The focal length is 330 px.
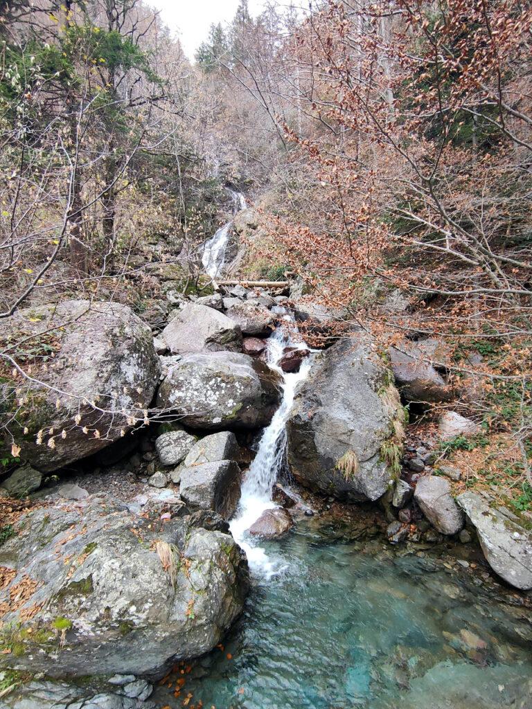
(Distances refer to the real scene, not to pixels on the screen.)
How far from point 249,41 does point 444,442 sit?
17767 millimetres

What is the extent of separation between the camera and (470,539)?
4.64 m

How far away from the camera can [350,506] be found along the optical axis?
17.8ft

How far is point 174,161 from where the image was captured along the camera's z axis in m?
12.0

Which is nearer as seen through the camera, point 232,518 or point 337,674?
point 337,674

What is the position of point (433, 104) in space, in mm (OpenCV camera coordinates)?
(2335, -3481, 4594)

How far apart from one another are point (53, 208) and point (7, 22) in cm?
458

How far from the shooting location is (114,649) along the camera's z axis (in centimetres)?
289

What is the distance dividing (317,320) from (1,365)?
20.2 feet

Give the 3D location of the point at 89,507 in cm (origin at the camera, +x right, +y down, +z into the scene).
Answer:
(-219, 190, 410)

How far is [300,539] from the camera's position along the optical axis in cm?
505

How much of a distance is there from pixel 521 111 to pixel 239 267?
9.12 m

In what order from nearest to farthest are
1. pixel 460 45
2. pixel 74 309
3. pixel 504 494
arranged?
pixel 460 45 → pixel 504 494 → pixel 74 309

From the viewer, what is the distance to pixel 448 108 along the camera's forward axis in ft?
9.86

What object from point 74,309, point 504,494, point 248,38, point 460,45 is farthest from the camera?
point 248,38

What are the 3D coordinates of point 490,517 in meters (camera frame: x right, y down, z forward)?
(3.02, 2.19, 4.45)

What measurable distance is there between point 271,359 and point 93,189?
5.74 metres

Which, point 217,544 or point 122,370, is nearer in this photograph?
point 217,544

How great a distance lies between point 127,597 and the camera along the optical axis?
3.00 m

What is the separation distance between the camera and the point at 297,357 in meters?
8.20

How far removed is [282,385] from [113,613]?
5.15m

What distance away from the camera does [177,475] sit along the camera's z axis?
18.0 ft

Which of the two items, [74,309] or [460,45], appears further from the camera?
[74,309]
